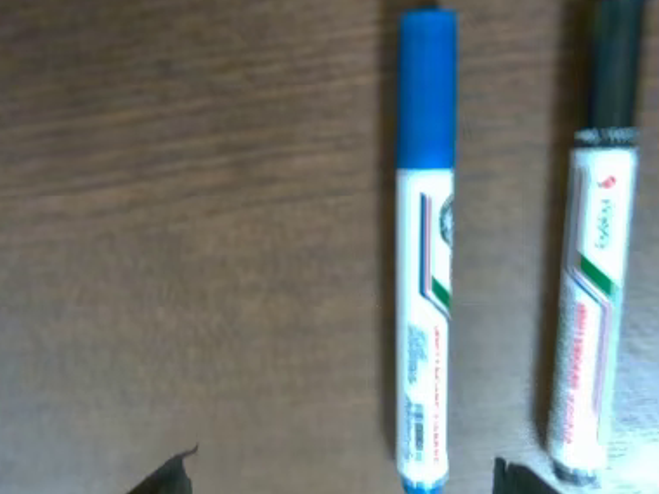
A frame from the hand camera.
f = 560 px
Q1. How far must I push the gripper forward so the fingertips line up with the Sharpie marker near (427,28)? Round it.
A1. around 0.08 meters

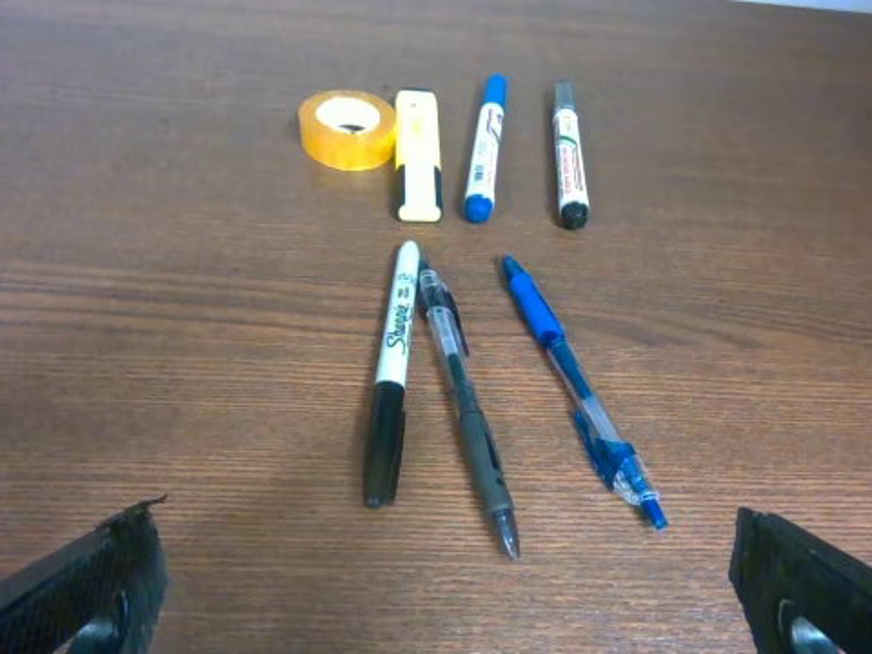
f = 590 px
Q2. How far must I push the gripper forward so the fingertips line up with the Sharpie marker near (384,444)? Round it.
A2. around 0.11 meters

